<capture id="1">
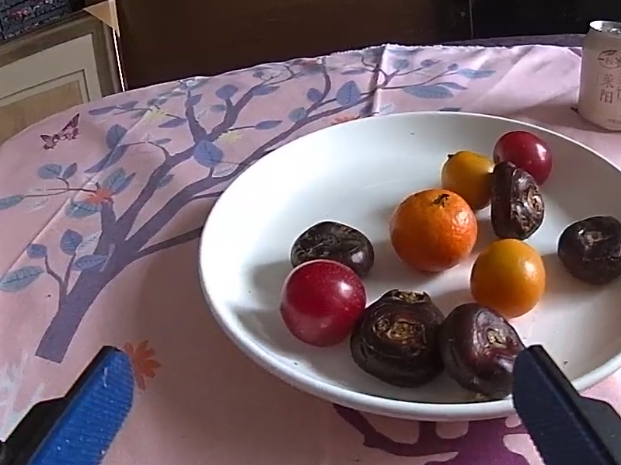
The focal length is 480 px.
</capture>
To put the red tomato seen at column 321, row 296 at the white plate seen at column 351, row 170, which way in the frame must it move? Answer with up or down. up
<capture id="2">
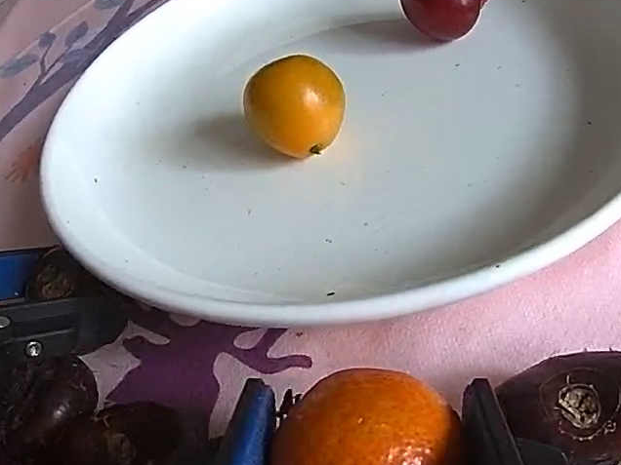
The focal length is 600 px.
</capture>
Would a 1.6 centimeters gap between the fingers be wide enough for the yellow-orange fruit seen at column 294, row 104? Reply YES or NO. NO
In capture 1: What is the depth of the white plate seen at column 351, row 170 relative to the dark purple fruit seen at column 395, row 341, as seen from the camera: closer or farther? farther
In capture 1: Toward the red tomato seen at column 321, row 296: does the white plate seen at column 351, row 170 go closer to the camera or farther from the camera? closer
